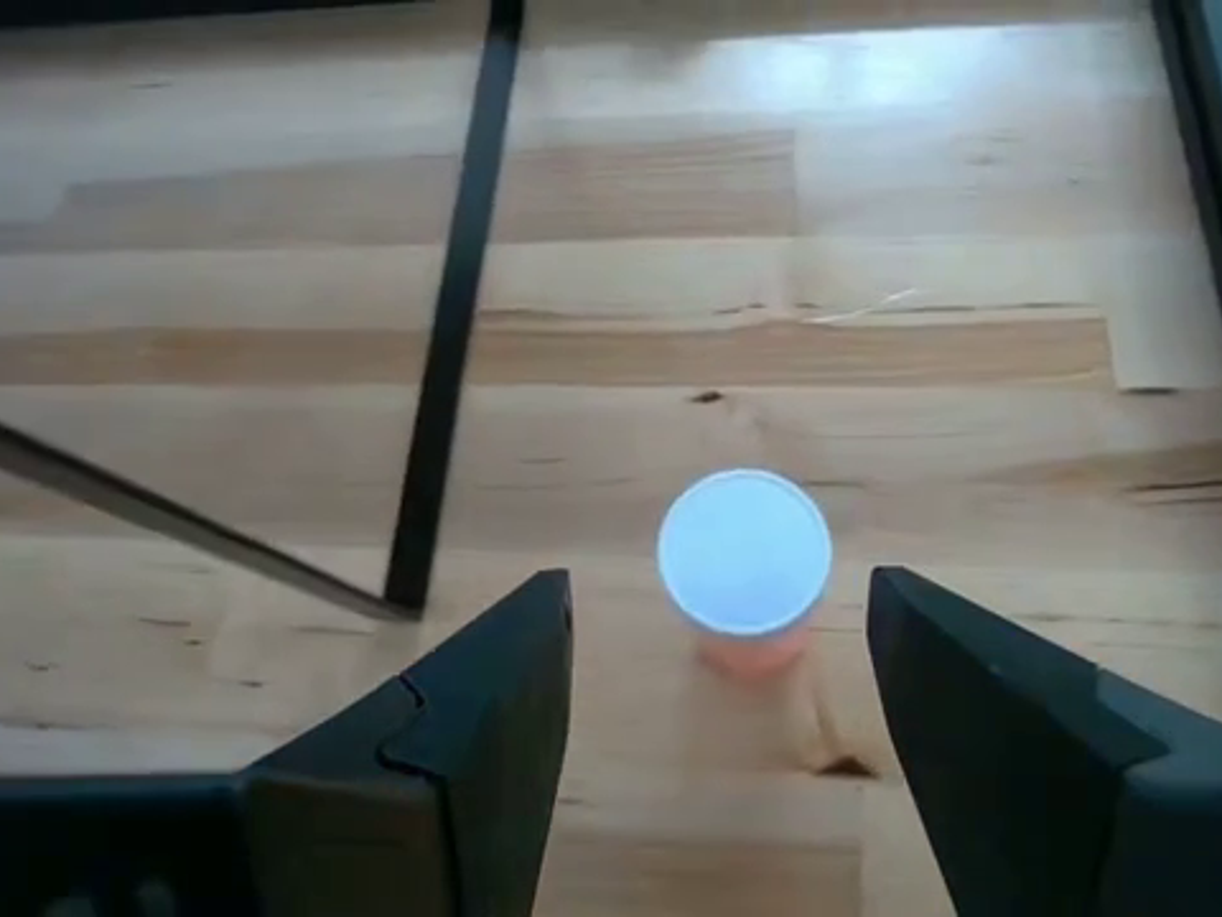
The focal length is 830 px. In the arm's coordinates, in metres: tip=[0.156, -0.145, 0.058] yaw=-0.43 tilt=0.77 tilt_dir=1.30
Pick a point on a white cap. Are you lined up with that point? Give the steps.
White cap: at (744, 543)
Spot straight below the gripper: (742, 621)
Offset right in the picture: about 0.001 m
Offset up in the picture: about 0.012 m
Picture right, in the arm's axes = (cos(yaw), sin(yaw)) = (cos(-0.43), sin(-0.43)) = (0.909, -0.417)
Picture up, in the arm's axes = (-sin(yaw), cos(yaw)) = (0.417, 0.909)
Move = offset right * picture right + offset up * picture up = 0.001 * (0.909, -0.417) + 0.012 * (0.417, 0.909) = (0.006, 0.010) m
Target = tip + move = (0.156, -0.145) + (0.006, 0.010) = (0.162, -0.135) m
Length of the move = sqrt(0.006^2 + 0.010^2) = 0.012 m
Lined up (within 0.02 m)? 0.012 < 0.02, so yes
